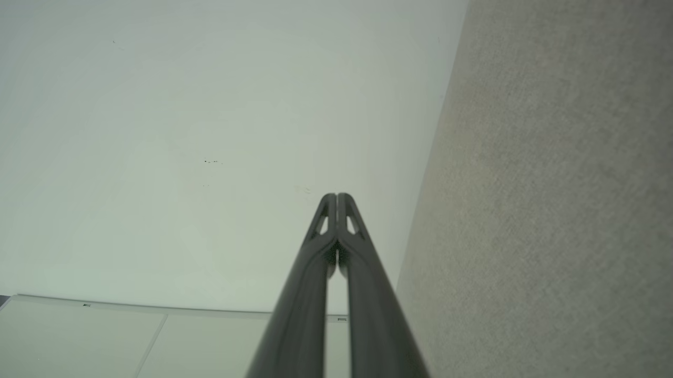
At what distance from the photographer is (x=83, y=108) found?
1.711 ft

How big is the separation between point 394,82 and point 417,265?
344mm

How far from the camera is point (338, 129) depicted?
1.784ft

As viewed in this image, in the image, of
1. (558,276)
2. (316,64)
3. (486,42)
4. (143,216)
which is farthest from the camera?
(143,216)

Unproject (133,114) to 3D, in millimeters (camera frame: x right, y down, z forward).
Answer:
(-426, -152, 528)

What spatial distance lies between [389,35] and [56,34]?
0.64 meters

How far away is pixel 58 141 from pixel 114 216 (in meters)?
0.21

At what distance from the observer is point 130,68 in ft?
1.60

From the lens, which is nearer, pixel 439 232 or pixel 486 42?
pixel 486 42

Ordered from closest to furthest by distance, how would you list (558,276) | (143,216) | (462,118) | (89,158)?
(558,276) → (462,118) → (89,158) → (143,216)

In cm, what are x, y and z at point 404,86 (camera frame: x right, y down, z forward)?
(13.6, -19.6, 50.2)

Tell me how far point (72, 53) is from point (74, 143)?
0.20m

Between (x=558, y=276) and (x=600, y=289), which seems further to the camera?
(x=558, y=276)

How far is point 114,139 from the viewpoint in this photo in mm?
551

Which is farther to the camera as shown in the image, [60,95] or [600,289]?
[60,95]

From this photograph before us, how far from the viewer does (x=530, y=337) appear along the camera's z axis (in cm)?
17.4

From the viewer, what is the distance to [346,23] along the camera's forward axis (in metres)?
0.46

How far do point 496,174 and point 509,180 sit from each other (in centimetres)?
1.6

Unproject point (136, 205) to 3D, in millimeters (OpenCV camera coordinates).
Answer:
(-500, 48, 632)

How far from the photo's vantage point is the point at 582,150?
5.39 inches

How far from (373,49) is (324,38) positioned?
92 mm

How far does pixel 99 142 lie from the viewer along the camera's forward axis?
55.3 centimetres

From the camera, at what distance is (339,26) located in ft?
1.51
